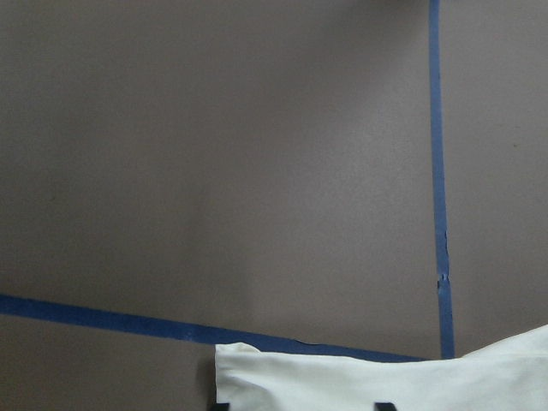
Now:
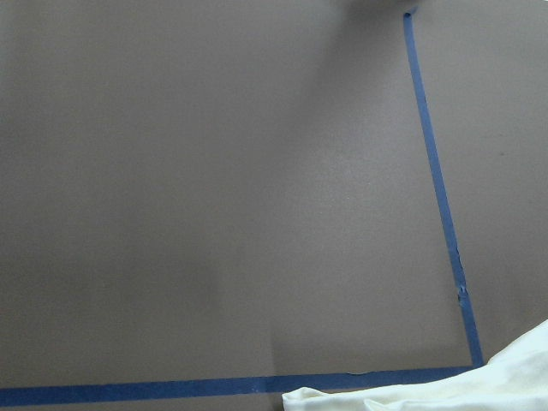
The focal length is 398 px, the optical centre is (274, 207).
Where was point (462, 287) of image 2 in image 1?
[444, 274]
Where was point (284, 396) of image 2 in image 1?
[218, 346]
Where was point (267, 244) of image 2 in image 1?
[234, 190]
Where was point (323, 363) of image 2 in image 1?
[270, 324]
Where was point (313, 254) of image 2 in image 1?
[283, 210]
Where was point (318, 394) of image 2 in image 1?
[256, 351]
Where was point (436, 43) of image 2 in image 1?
[460, 24]
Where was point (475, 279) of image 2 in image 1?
[461, 269]
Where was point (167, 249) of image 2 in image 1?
[125, 176]
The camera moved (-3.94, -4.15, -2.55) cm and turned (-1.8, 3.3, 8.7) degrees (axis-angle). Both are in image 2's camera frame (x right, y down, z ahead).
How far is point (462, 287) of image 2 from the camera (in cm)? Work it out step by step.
Match in image 1: (444, 274)
Lens distortion: small
Without the rotation = (444, 274) rotated by (1.8, -3.3, -8.7) degrees = (424, 236)
Parallax in y = 236 − 287 = -51 px
Pixels from centre = 236 − 207 = 29 px
Depth = (focal length × move down − pixels from centre × move ahead) ÷ parallax = (398 × (-4.15) − 29 × (-2.55)) ÷ (-51) = (-1651.7 − (-73.95)) ÷ (-51) = -1577.75 ÷ (-51) = 30.9 cm
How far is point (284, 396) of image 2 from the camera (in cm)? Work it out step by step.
Match in image 1: (218, 346)
Lens distortion: small
Without the rotation = (218, 346) rotated by (1.8, -3.3, -8.7) degrees = (216, 342)
Parallax in x = 216 − 284 = -68 px
Pixels from centre = 216 − 274 = -58 px
Depth = (focal length × move right − pixels from centre × move ahead) ÷ parallax = (398 × (-3.94) − (-58) × (-2.55)) ÷ (-68) = (-1568.12 − 147.9) ÷ (-68) = -1716.02 ÷ (-68) = 25.2 cm
